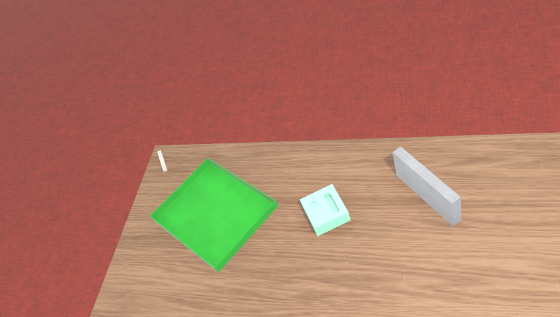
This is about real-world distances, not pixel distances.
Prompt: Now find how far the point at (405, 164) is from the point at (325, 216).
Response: 0.184 m

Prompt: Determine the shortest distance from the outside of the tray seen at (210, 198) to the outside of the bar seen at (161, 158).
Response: 0.081 m

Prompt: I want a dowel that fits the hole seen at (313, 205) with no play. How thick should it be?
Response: 0.018 m

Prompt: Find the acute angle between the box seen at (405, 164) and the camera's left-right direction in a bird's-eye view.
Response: 57 deg

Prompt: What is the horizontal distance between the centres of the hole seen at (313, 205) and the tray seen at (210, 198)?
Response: 0.229 m

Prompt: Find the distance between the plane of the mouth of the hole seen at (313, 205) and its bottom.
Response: 0.004 m

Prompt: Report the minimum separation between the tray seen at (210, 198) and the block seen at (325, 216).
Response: 0.055 m

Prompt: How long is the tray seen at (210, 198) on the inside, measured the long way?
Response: 0.218 m

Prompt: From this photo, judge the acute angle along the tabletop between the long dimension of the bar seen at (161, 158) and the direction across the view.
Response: 68 deg

